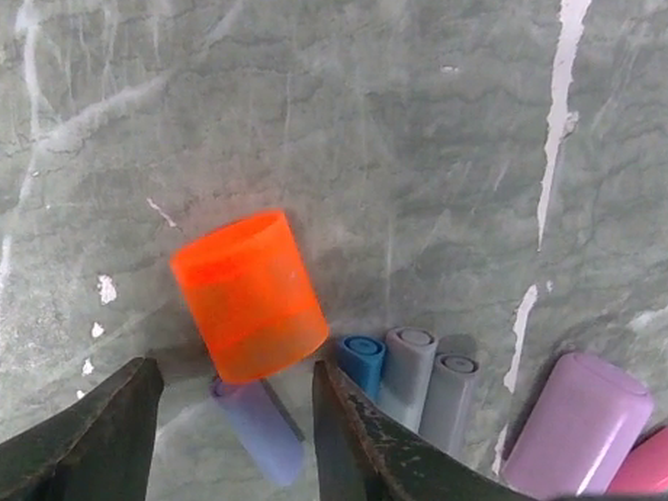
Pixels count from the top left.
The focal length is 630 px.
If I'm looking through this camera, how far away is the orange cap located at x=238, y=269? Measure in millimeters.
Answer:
129 millimeters
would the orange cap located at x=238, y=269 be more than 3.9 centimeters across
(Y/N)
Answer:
N
